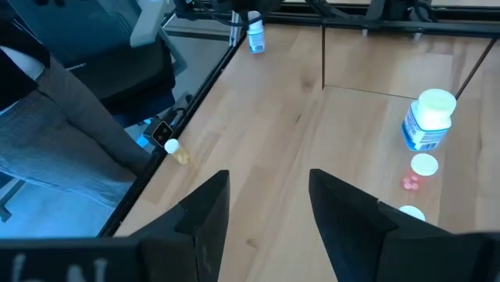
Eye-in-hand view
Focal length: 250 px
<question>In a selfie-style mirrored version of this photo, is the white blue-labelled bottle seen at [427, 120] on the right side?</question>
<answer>no</answer>
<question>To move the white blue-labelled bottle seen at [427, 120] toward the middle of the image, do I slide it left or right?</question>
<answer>left</answer>
